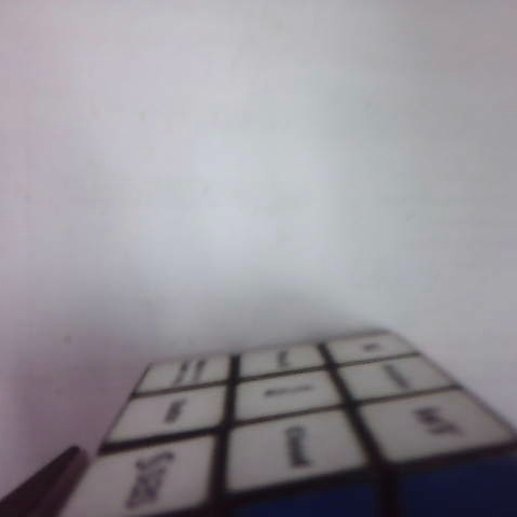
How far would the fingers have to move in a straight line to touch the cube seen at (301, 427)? It measures 3.2 cm.
